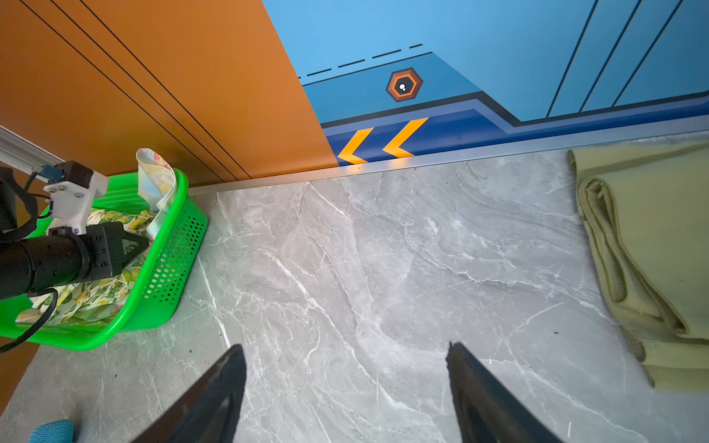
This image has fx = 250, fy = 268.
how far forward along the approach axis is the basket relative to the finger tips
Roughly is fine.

roughly 26 centimetres

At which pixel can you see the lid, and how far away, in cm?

not found

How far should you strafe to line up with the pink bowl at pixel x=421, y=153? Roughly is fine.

pink bowl not found

